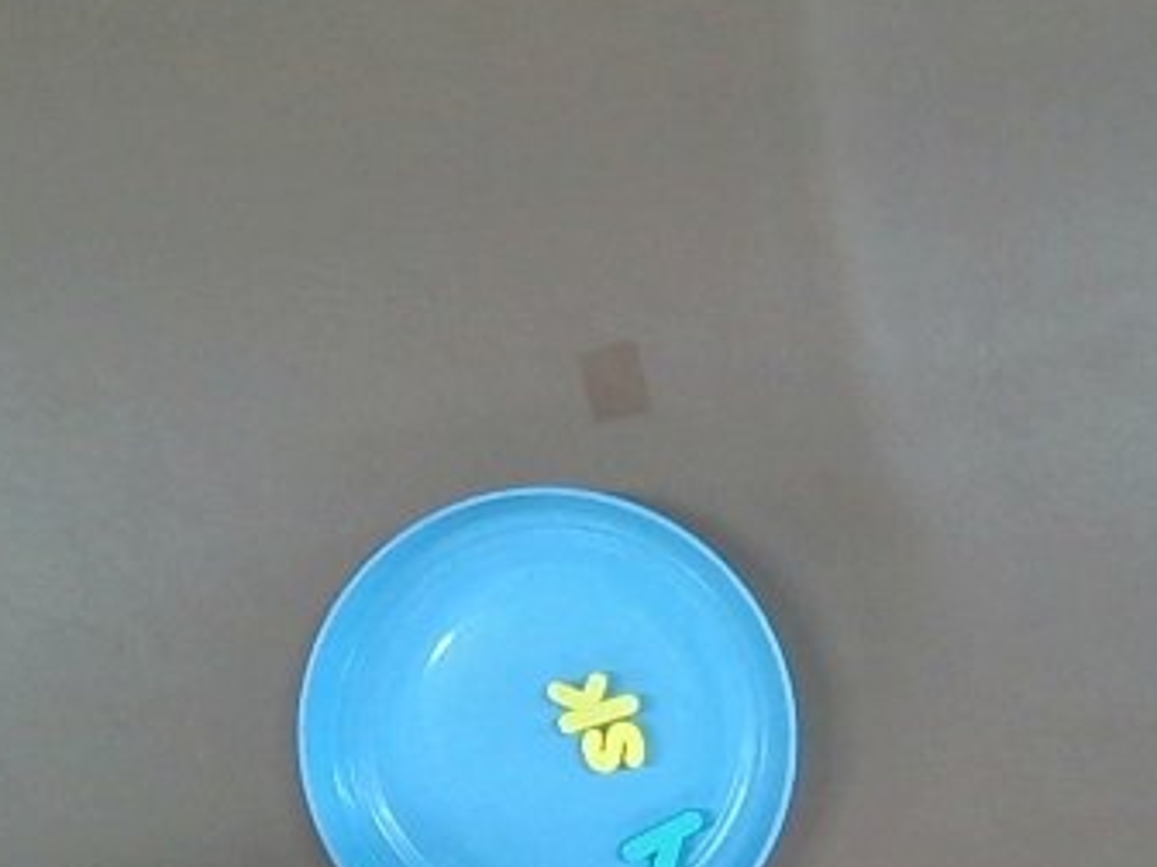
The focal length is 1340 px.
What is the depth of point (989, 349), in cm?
53.2
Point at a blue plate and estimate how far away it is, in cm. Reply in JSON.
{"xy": [435, 793], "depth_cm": 55.0}
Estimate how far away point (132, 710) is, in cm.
56.3
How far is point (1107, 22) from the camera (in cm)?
52.4
